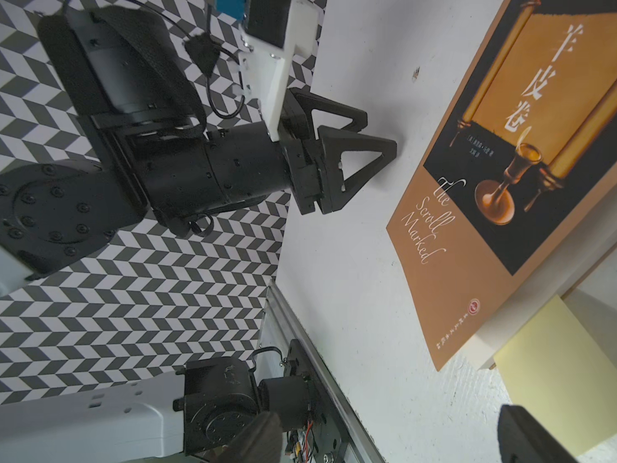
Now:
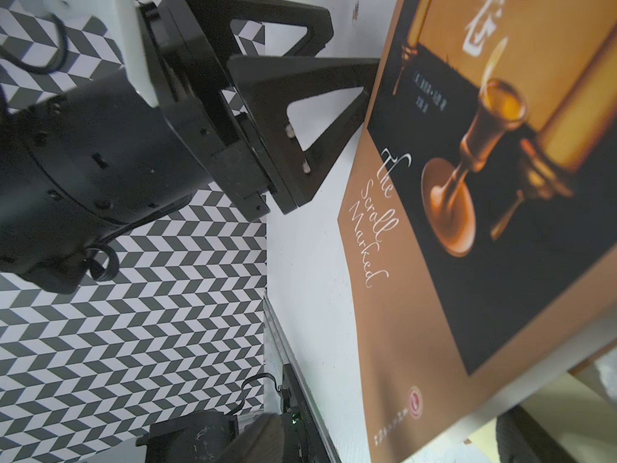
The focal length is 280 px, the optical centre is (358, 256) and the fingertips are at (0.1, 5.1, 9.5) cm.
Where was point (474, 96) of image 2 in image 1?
[513, 150]
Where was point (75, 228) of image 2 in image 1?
[207, 196]
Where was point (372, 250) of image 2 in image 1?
[428, 240]
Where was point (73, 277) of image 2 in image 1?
[186, 229]
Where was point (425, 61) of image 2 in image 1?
[477, 130]
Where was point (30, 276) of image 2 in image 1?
[169, 221]
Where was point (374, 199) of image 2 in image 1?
[430, 208]
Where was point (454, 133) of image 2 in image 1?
[499, 167]
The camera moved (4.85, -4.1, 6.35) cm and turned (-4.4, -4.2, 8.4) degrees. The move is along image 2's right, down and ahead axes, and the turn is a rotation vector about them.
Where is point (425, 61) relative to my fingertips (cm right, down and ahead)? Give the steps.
In image 1: (477, 130)
Lens distortion: small
With the camera's turn undone = (477, 130) rotated by (4.4, 4.2, -8.4) degrees = (484, 79)
Shift in x = 484 − 425 = 59 px
Pixels from centre = 484 − 358 = 126 px
Depth = (focal length × move right − pixels from centre × move ahead) / shift = (280 × 4.85 − 126 × 6.35) / 59 = (1358 − 800.1) / 59 = 557.9 / 59 = 9.5 cm
Right of the camera ≈ 2.3 cm
Down from the camera ≈ -6.2 cm
Offset = (right, down, depth) − fingertips = (2.3, -6.2, 9.5) − (0.1, 5.1, 9.5) = (2.2, -11.3, 0.0) cm
Would the fingertips close on that exact spot? no
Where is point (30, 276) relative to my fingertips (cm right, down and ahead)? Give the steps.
In image 1: (169, 221)
Lens distortion: small
With the camera's turn undone = (169, 221) rotated by (4.4, 4.2, -8.4) degrees = (192, 227)
Shift in x = 192 − 30 = 162 px
Pixels from centre = 192 − 358 = -166 px
Depth = (focal length × move right − pixels from centre × move ahead) / shift = (280 × 4.85 − (-166) × 6.35) / 162 = (1358 − (-1054.1)) / 162 = 2412.1 / 162 = 14.9 cm
Right of the camera = (x − centre x) × depth / focal length = (30 − 358) × 14.9 / 280 = -17.5 cm
Down from the camera = (y − centre y) × depth / focal length = (276 − 256) × 14.9 / 280 = 1.1 cm
Offset = (right, down, depth) − fingertips = (-17.5, 1.1, 14.9) − (0.1, 5.1, 9.5) = (-17.6, -4.0, 5.4) cm
Would the fingertips close on that exact spot? no
